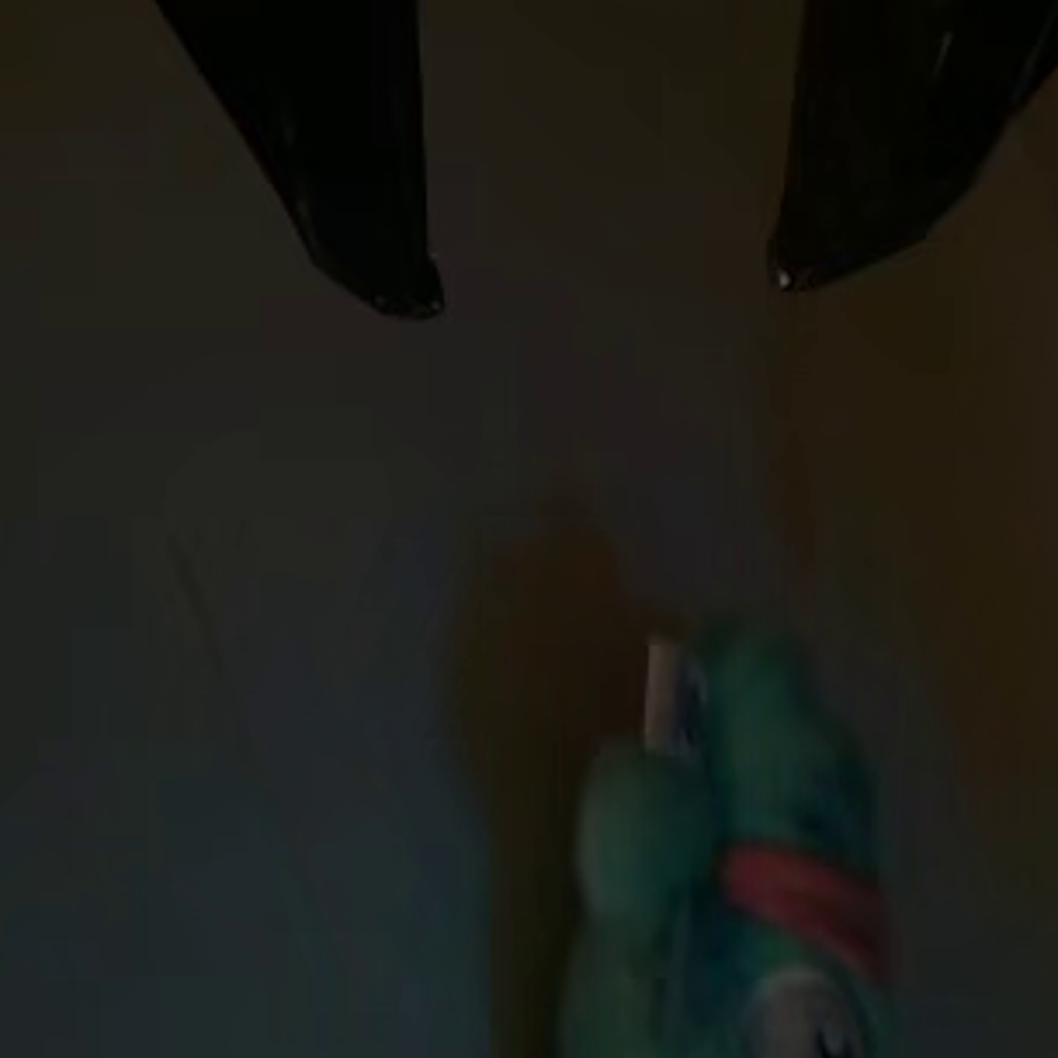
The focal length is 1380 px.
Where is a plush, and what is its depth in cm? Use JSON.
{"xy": [730, 993], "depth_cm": 18.4}
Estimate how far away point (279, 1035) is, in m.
0.16
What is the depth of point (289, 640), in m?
0.19
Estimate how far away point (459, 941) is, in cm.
19.2
